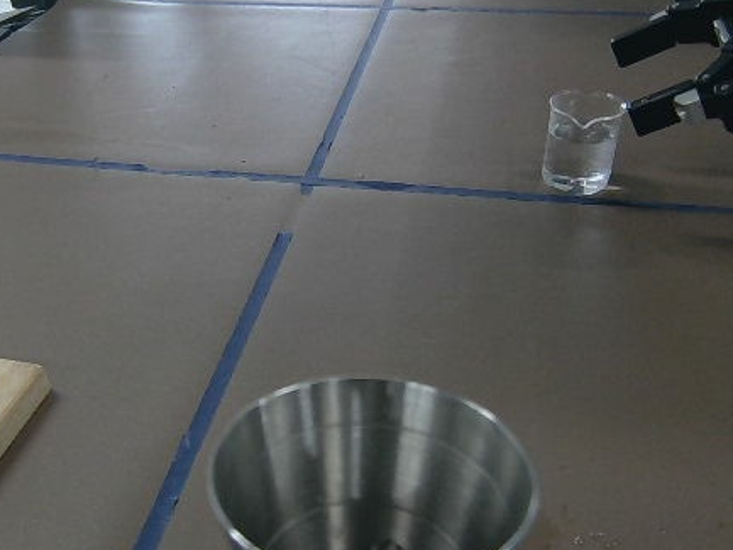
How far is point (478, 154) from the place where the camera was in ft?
2.018

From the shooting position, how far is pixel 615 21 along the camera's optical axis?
0.852 m

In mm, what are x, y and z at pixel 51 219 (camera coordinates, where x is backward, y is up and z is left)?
(-542, 40, 222)

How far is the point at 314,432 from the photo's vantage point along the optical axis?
0.238 meters

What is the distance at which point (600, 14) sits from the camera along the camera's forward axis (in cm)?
87.3

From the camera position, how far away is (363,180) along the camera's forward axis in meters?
0.585

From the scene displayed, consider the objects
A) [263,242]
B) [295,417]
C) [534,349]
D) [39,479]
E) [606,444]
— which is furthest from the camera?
[263,242]

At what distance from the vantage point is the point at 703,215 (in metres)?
0.544

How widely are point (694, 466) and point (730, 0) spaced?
34.4 centimetres

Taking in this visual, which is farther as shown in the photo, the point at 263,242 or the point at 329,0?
the point at 329,0

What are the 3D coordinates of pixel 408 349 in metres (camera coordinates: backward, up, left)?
(-0.433, -0.041, -0.023)

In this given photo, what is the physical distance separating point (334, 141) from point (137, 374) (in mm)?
290

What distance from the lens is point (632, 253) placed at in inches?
20.03

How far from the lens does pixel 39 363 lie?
421 mm

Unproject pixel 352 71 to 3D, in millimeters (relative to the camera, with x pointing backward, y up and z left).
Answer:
(-753, 193, 13)

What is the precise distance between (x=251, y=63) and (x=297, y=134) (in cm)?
16.6

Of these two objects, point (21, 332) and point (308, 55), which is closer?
point (21, 332)

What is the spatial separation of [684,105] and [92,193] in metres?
0.405

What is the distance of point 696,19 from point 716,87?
0.375 feet

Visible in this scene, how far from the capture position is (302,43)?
818 mm

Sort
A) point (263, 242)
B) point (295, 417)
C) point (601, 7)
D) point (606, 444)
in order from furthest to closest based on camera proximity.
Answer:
point (601, 7)
point (263, 242)
point (606, 444)
point (295, 417)

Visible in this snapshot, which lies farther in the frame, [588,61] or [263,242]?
[588,61]

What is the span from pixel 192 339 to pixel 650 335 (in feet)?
0.830
